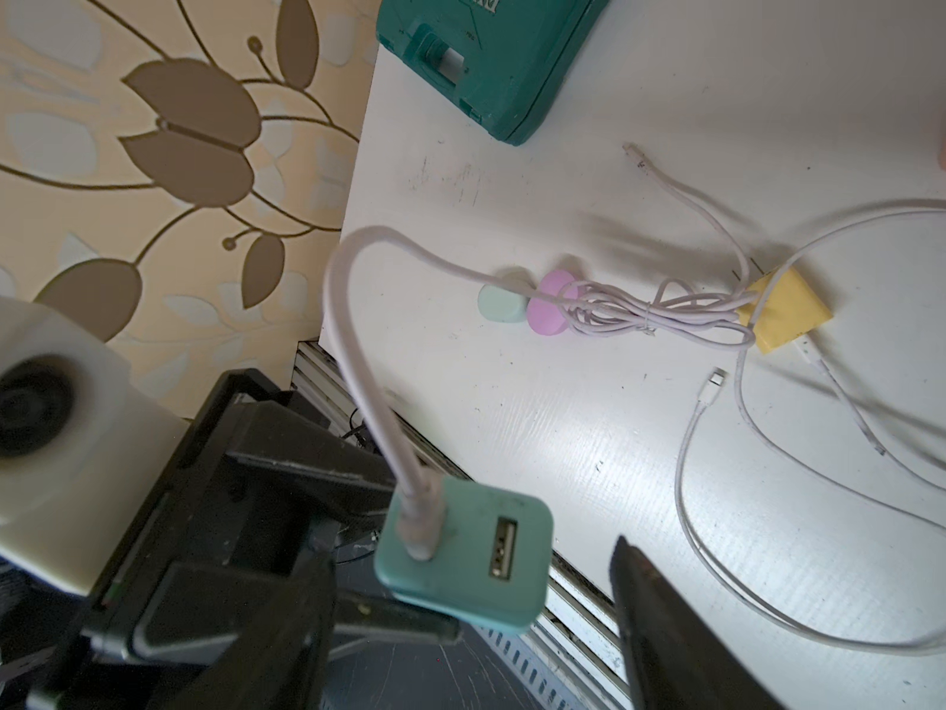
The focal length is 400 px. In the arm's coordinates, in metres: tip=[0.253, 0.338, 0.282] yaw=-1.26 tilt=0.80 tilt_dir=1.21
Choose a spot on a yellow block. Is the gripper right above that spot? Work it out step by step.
Yellow block: at (796, 312)
Spot straight below the gripper: (690, 420)
Offset right in the picture ≈ 0.062 m
Offset up in the picture ≈ 0.073 m
Picture right, in the arm's axes = (cos(yaw), sin(yaw)) = (cos(-1.26), sin(-1.26)) = (0.306, -0.952)
Picture up, in the arm's axes = (-sin(yaw), cos(yaw)) = (0.952, 0.306)
Move = offset right × picture right + offset up × picture up = 0.062 × (0.306, -0.952) + 0.073 × (0.952, 0.306) = (0.088, -0.037) m
New position = tip + move = (0.253, 0.338) + (0.088, -0.037) = (0.341, 0.301) m
Length of the move = √(0.088² + (-0.037)²) = 0.095 m
Lined up (within 0.02 m)? 0.095 ≥ 0.02, so no
